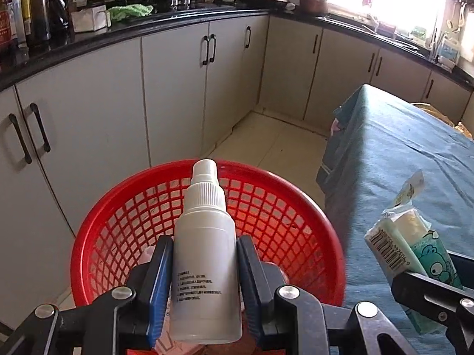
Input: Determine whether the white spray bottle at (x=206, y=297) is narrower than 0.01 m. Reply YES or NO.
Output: NO
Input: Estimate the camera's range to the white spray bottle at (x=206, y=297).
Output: The range from the camera to the white spray bottle at (x=206, y=297) is 0.092 m.
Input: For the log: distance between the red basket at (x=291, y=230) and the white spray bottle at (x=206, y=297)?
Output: The red basket at (x=291, y=230) and the white spray bottle at (x=206, y=297) are 0.161 m apart.
